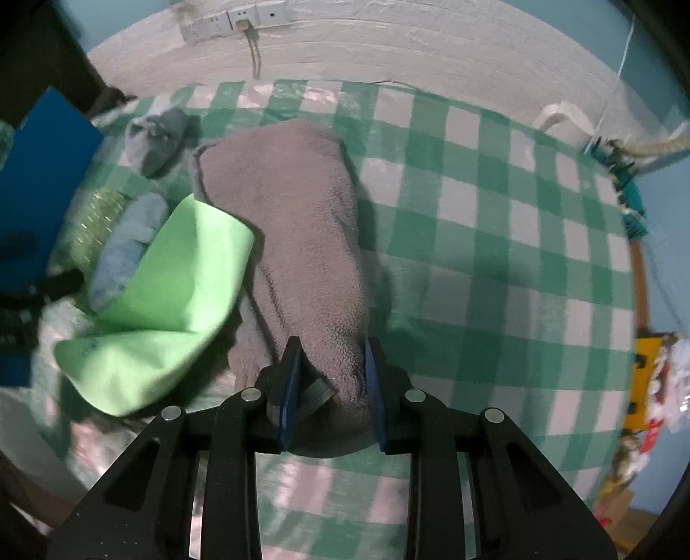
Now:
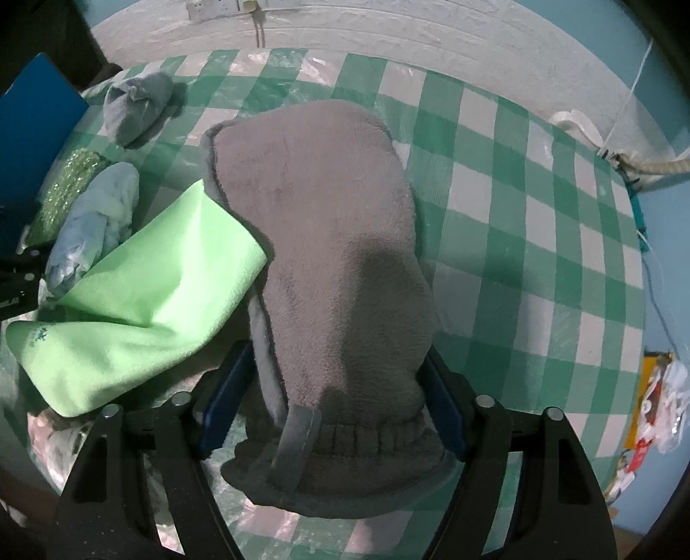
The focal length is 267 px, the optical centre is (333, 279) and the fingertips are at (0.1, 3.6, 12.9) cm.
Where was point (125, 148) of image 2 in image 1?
[148, 178]
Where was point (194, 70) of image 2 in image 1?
[204, 102]
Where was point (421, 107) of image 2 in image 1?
[411, 128]
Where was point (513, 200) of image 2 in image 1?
[498, 204]
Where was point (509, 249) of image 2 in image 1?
[496, 248]
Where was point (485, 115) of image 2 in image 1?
[469, 129]
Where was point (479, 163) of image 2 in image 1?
[466, 174]
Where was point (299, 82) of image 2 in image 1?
[303, 112]
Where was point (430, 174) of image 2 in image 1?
[422, 189]
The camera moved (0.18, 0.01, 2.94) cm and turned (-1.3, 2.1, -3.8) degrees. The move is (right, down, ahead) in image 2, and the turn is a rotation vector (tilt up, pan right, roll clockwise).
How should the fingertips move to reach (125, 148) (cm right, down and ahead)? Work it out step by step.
Match in image 1: (148, 178)
Lens distortion: too large to triangulate
Estimated depth ≈ 14.4 cm
Right of the camera ≈ -16.7 cm
Down from the camera ≈ -10.5 cm
From the fingertips = (right, down, depth) − fingertips = (-16.7, -10.5, 14.4) − (0.1, 3.6, 12.9) = (-16.8, -14.1, 1.5) cm
Between the fingers? no
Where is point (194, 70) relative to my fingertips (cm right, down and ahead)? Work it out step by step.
Match in image 1: (204, 102)
Lens distortion: too large to triangulate
Estimated depth ≈ 15.1 cm
Right of the camera ≈ -12.0 cm
Down from the camera ≈ -18.0 cm
From the fingertips = (right, down, depth) − fingertips = (-12.0, -18.0, 15.1) − (0.1, 3.6, 12.9) = (-12.1, -21.6, 2.2) cm
Between the fingers? no
